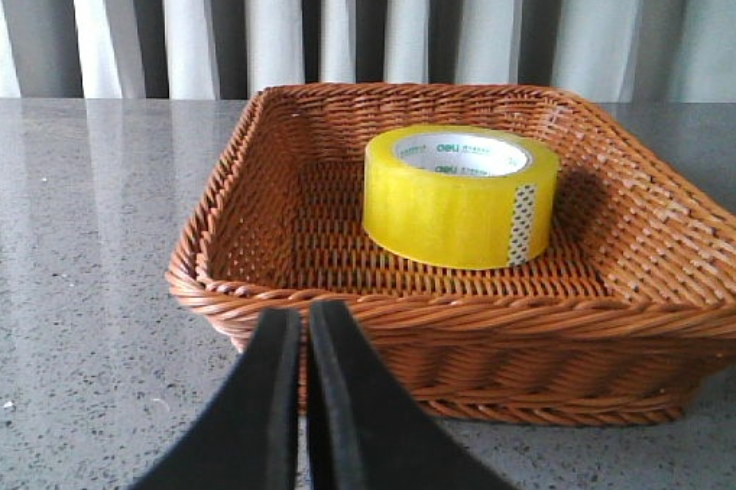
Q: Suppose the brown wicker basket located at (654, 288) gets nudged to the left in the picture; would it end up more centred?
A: yes
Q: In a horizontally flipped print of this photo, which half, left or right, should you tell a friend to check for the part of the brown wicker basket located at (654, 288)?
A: left
